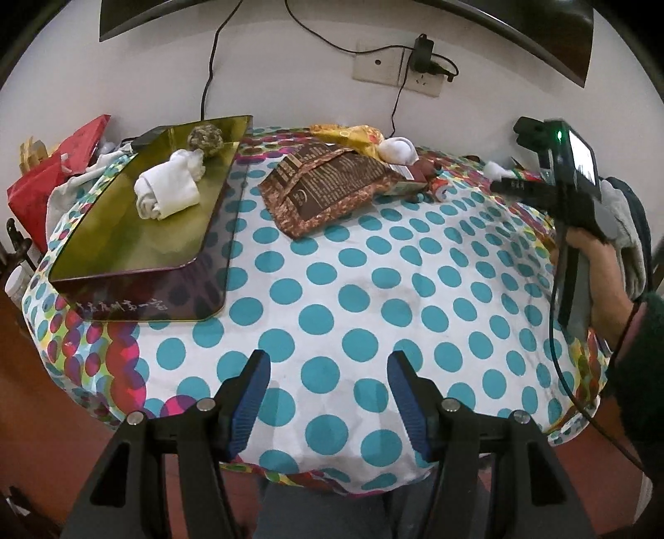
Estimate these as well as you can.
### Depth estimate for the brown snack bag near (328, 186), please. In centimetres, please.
22.1 cm

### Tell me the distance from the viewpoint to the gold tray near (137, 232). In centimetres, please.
21.4 cm

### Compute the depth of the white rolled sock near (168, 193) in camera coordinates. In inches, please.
8.1 in

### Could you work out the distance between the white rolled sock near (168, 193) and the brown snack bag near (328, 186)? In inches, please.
6.3 in

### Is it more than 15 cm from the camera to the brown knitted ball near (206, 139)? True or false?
True

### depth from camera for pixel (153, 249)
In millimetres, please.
203 mm

